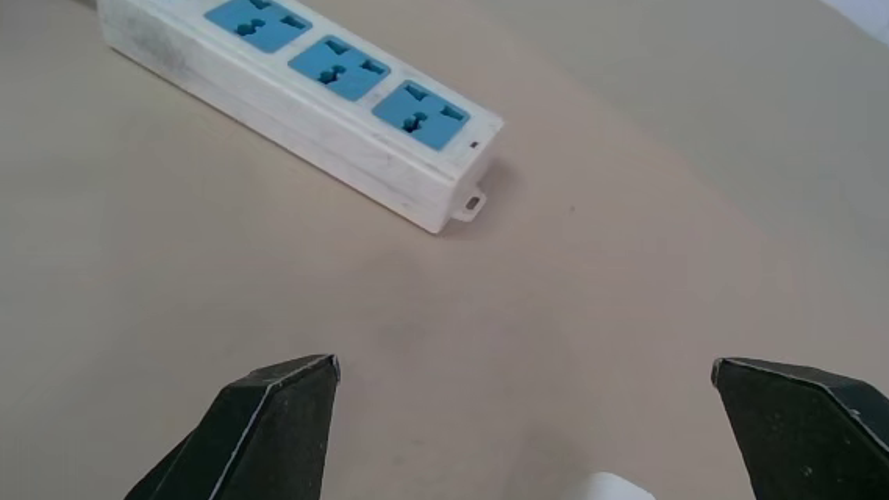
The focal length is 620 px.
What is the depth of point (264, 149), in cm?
25.9
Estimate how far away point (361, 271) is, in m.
0.244
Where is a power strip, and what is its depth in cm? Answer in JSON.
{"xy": [232, 41], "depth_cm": 23.3}
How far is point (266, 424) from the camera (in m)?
0.072
